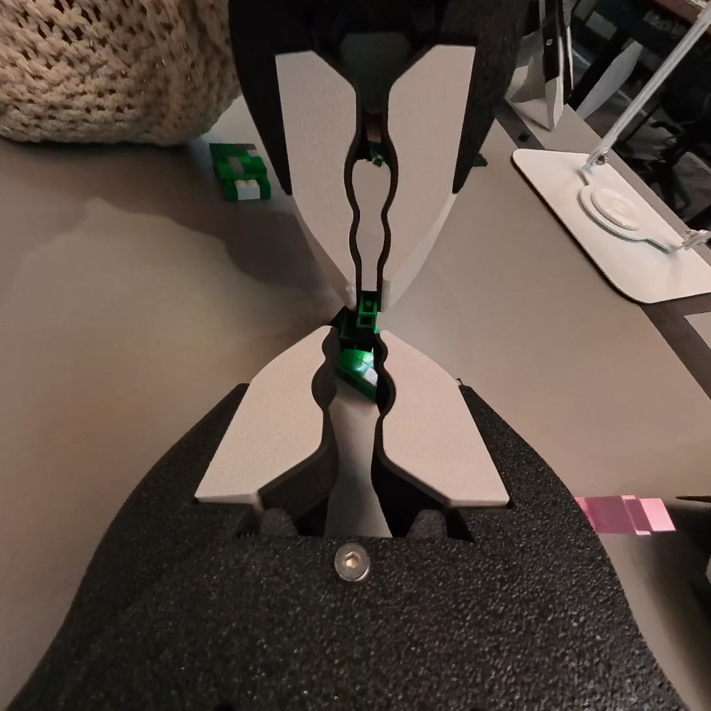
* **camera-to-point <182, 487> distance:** 0.06 m
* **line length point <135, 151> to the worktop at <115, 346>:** 0.16 m
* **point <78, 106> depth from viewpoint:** 0.17 m
